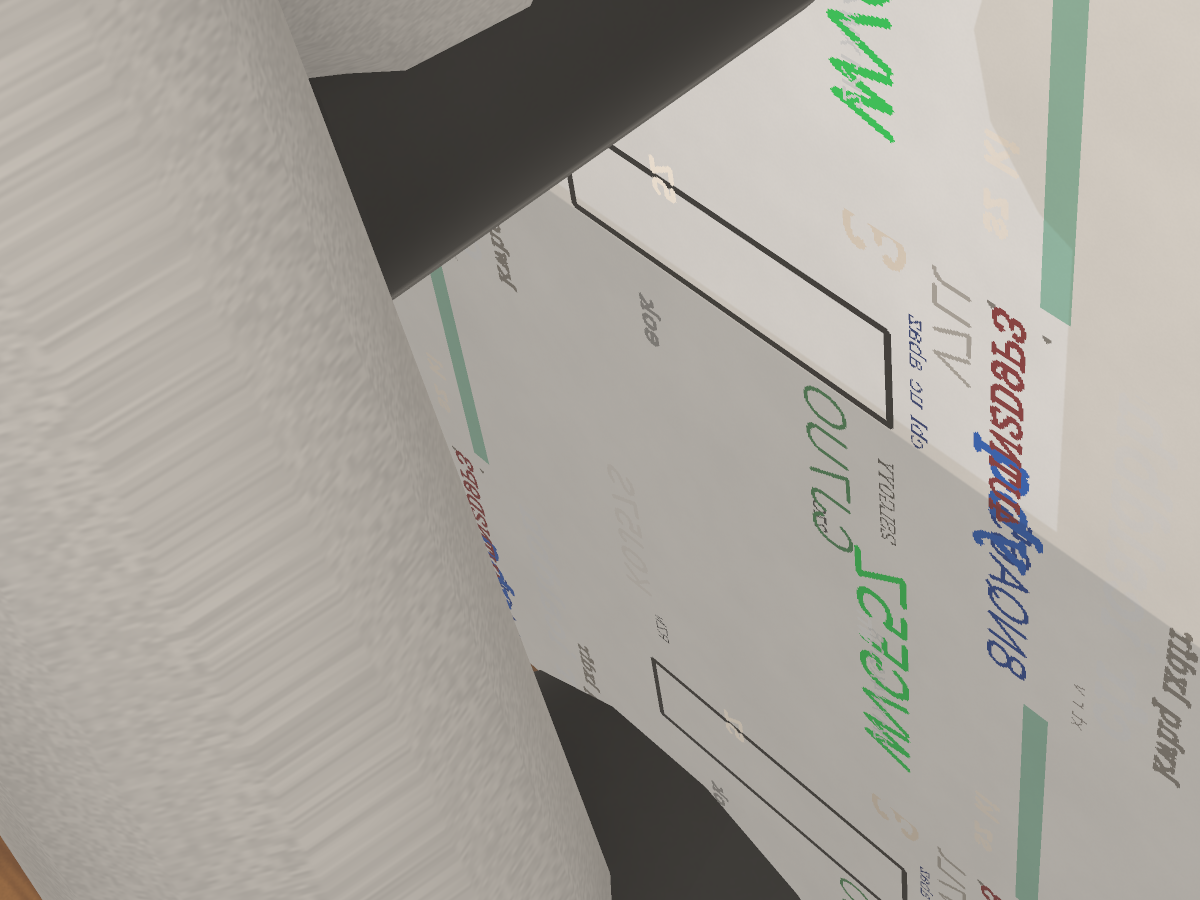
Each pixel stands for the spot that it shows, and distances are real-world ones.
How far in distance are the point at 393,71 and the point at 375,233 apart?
0.071 ft

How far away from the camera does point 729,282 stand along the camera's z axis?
0.797 m

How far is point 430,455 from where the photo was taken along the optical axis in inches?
9.84

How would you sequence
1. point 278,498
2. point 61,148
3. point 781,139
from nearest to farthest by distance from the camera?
1. point 61,148
2. point 278,498
3. point 781,139

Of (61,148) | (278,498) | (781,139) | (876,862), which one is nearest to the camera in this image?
(61,148)

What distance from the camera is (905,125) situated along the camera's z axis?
657mm

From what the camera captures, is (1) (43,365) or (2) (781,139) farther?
(2) (781,139)

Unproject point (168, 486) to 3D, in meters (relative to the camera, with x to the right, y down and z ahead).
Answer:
(-0.041, 0.003, 0.216)

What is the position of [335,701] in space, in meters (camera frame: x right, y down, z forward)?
(-0.028, 0.026, 0.241)

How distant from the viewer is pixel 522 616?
1.194m

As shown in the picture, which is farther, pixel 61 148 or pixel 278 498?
pixel 278 498

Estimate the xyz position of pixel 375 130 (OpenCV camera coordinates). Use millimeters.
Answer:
(-28, -40, 285)

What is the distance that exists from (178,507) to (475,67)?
0.095 m

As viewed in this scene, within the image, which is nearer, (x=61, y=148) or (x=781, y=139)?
(x=61, y=148)

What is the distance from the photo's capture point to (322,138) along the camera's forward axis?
227 mm

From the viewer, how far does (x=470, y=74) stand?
0.956 feet

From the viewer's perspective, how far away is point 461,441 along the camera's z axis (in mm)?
1107

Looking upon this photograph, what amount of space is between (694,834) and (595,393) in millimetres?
637

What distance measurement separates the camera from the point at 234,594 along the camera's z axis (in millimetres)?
226

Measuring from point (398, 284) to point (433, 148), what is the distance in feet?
0.075

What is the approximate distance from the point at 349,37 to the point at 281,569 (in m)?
0.071

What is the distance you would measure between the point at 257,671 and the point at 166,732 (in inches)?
0.45

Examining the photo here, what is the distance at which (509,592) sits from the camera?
1.187 m
